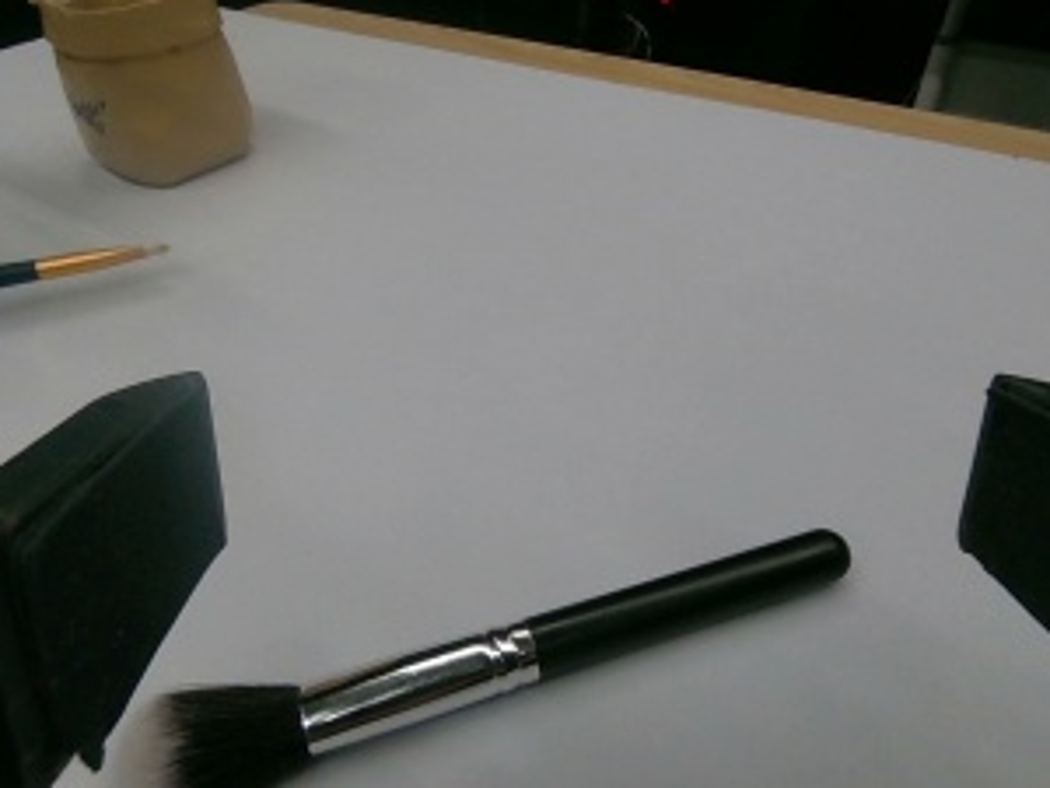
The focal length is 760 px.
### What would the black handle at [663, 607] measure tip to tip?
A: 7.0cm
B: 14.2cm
A

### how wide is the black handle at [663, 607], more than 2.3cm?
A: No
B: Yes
A

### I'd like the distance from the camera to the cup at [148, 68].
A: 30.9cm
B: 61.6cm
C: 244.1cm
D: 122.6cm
A

